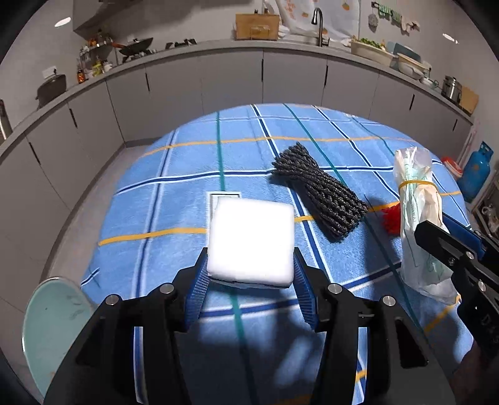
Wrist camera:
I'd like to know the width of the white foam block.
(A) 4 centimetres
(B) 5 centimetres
B
